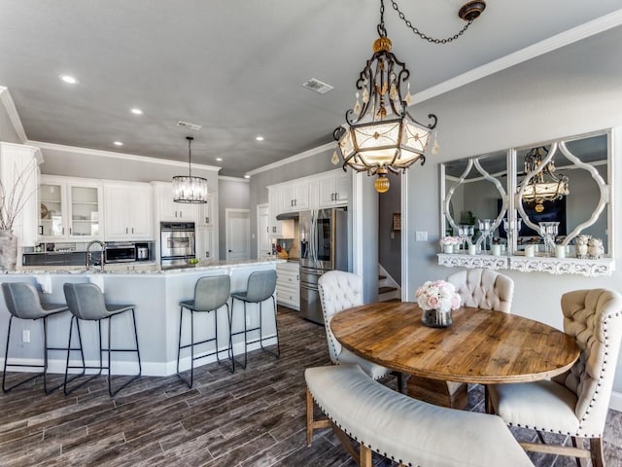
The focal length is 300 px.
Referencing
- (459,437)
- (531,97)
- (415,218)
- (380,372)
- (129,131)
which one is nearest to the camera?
(459,437)

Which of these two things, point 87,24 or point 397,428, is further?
point 87,24

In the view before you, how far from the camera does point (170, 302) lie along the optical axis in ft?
10.2

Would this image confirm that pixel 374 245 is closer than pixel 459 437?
No

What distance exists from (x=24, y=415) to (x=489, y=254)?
424 centimetres

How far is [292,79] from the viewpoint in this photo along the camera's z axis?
10.3 ft

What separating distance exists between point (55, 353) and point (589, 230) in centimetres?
514

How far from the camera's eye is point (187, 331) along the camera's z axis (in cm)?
323

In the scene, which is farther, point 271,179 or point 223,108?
point 271,179

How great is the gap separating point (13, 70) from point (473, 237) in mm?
4858

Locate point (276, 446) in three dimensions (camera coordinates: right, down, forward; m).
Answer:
(-0.23, 1.43, 2.02)

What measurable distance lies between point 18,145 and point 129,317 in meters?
2.60

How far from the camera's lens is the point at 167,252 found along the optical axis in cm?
599

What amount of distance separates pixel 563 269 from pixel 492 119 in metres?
1.53

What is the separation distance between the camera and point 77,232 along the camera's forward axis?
534 cm

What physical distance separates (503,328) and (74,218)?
255 inches

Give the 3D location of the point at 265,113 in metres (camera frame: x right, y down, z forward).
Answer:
(-0.60, -1.60, 4.01)

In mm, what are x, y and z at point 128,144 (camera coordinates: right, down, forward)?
(-3190, -1557, 5262)

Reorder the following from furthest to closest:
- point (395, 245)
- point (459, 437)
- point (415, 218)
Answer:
point (395, 245) → point (415, 218) → point (459, 437)

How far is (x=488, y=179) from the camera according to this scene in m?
3.03

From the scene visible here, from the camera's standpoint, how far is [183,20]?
2.30 m

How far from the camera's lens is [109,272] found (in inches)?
117

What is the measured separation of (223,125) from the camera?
440cm
